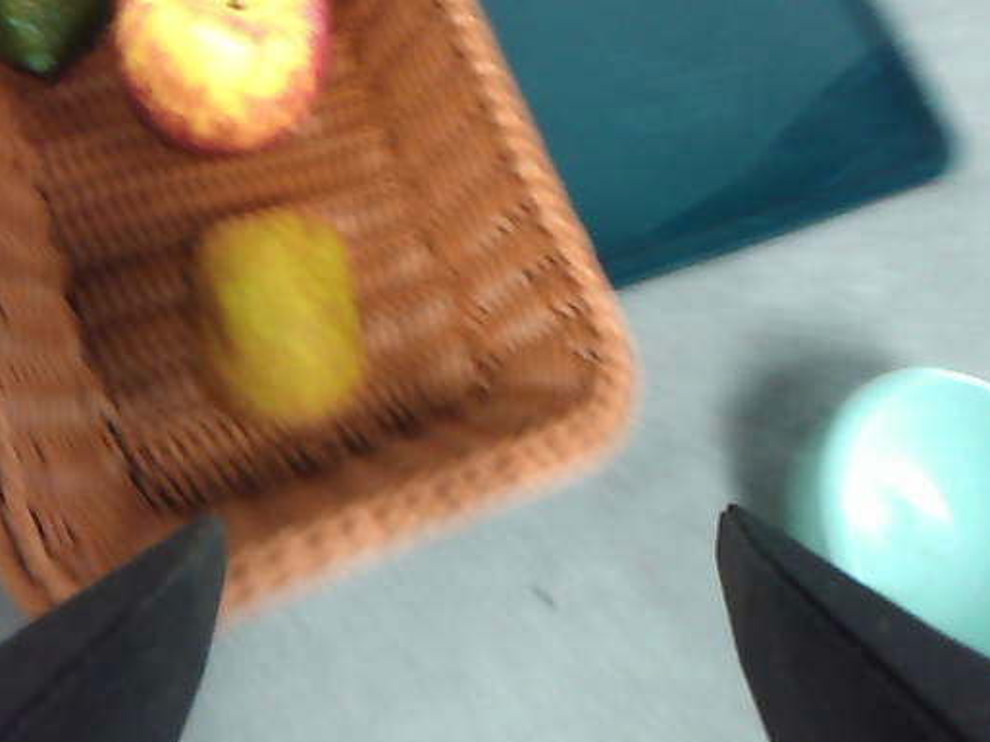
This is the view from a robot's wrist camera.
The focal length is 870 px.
To slide the apple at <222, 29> toward the centre of the photo, which side of it should I push, right or left? left
After flipping this image so top swaps with bottom, is the basket at <47, 218> on the left or right? left
Which border of the image, left or right, is nearer to the apple? left
In standard image coordinates, is the x value of the basket at <47, 218> less than half the image width? yes
